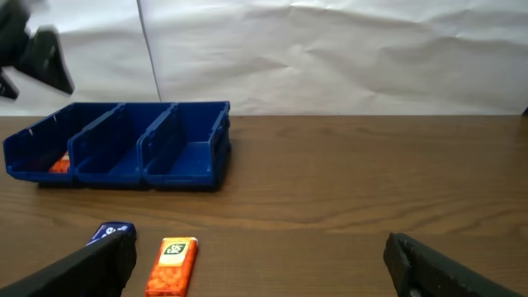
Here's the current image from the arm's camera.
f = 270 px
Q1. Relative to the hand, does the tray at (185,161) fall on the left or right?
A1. left

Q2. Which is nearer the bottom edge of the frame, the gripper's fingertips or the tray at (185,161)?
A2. the gripper's fingertips

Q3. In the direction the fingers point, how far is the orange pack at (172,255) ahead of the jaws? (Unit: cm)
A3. 11.7 centimeters

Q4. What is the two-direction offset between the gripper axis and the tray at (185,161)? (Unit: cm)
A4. left: 13.6 centimeters, down: 15.5 centimeters

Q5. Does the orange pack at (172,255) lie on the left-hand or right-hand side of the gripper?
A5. left

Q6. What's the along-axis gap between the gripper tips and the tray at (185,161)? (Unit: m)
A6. 0.314 meters

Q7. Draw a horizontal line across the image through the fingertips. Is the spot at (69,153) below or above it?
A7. above

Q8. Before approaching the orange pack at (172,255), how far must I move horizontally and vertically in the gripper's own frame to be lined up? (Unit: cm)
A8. left: 9.5 centimeters, down: 15.0 centimeters

